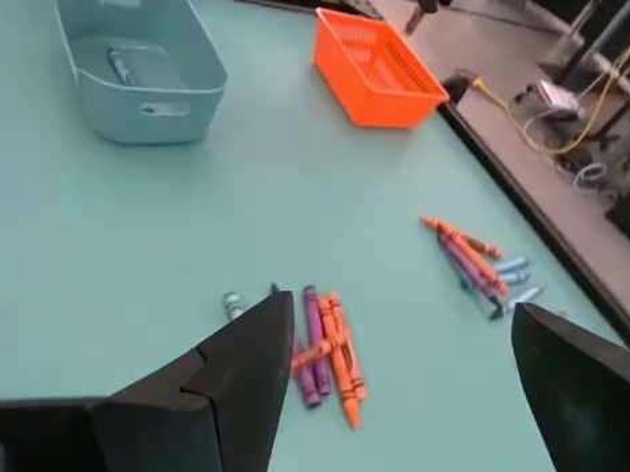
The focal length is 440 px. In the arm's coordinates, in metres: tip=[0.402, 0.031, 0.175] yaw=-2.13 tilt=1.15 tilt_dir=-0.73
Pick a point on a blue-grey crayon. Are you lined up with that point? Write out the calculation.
Blue-grey crayon: pixel (120, 66)
Where the gripper would land if lowered vertically: below the image
Gap right in the image ~ -0.184 m
Gap up in the image ~ 0.312 m
Image right, in the arm's axes = (cos(yaw), sin(yaw)) = (cos(-2.13), sin(-2.13)) = (-0.531, -0.848)
Image up, in the arm's axes = (-sin(yaw), cos(yaw)) = (0.848, -0.531)
Move = gap right * image right + gap up * image up = -0.184 * (-0.531, -0.848) + 0.312 * (0.848, -0.531) = (0.362, -0.010) m
Target = tip + move = (0.402, 0.031) + (0.362, -0.010) = (0.764, 0.021) m
Length of the move = sqrt(0.362**2 + (-0.010)**2) = 0.362 m
Lined up (within 0.02 m)? 0.362 >= 0.02, so no
